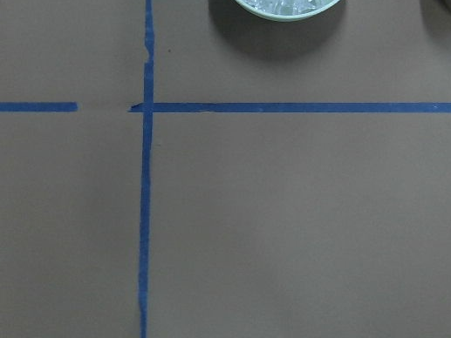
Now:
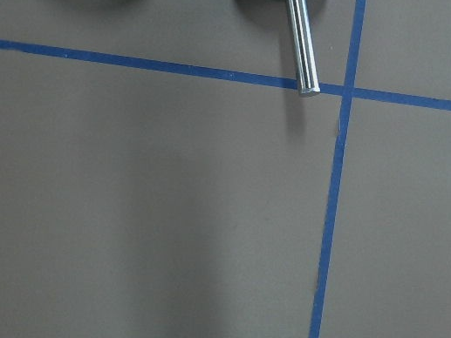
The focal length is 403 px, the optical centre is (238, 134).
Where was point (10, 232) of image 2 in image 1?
[229, 298]
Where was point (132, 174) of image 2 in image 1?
[346, 223]
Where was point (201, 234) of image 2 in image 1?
[428, 276]
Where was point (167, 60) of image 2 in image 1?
[365, 101]
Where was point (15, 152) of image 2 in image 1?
[222, 215]
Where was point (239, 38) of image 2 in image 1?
[437, 68]
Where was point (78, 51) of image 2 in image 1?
[272, 104]
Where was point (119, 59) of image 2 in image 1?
[316, 106]
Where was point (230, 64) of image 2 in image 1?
[432, 96]
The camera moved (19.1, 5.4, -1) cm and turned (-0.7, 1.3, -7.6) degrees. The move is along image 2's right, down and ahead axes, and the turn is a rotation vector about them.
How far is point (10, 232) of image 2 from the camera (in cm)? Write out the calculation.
Same point in image 1: (229, 298)
Lens distortion: small
With the camera's turn undone = (229, 298) rotated by (0.7, -1.3, 7.6) degrees = (199, 289)
Disparity in x = 199 - 10 = 189 px
Pixels from centre = 199 - 238 = -39 px
Depth = (focal length * move right - pixels from centre * move ahead) / disparity = (403 * 19.1 - (-39) * (-1)) / 189 = (7697.3 - 39) / 189 = 7658.3 / 189 = 40.5 cm
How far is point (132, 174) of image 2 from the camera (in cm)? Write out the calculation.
Same point in image 1: (346, 223)
Lens distortion: small
With the camera's turn undone = (346, 223) rotated by (0.7, -1.3, 7.6) degrees = (324, 230)
Disparity in x = 324 - 132 = 192 px
Pixels from centre = 324 - 238 = 86 px
Depth = (focal length * move right - pixels from centre * move ahead) / disparity = (403 * 19.1 - 86 * (-1)) / 192 = (7697.3 - (-86)) / 192 = 7783.3 / 192 = 40.5 cm
